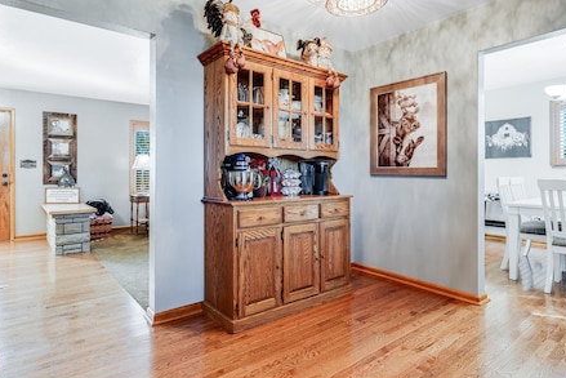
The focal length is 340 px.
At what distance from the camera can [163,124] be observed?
8.49ft

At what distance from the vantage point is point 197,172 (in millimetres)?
2799

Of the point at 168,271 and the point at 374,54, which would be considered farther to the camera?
the point at 374,54

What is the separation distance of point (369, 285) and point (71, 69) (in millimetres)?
4554

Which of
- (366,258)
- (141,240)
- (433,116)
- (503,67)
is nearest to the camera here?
(433,116)

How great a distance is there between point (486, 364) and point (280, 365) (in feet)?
4.06

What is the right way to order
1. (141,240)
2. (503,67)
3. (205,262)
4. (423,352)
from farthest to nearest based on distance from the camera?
(141,240) → (503,67) → (205,262) → (423,352)

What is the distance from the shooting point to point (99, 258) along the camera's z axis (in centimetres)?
446

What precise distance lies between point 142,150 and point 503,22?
6167 mm

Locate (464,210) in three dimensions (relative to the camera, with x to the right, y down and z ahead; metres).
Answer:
(1.60, 0.19, 3.18)

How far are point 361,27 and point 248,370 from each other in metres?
3.09

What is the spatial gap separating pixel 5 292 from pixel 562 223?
526cm

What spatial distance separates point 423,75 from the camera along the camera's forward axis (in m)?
3.40

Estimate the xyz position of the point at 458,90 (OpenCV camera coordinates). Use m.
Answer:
(1.57, -0.89, 3.17)

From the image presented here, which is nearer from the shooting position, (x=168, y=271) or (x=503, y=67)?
(x=168, y=271)

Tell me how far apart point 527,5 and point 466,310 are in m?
2.47

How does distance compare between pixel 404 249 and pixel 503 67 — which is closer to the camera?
pixel 404 249

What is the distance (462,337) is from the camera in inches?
100

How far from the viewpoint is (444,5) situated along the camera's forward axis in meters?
2.96

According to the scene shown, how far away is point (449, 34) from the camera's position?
3.19 metres

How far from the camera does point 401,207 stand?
3662 millimetres

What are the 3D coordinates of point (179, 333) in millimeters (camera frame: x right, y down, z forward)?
(-751, 1035, 2505)

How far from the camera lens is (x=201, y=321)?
2708 mm
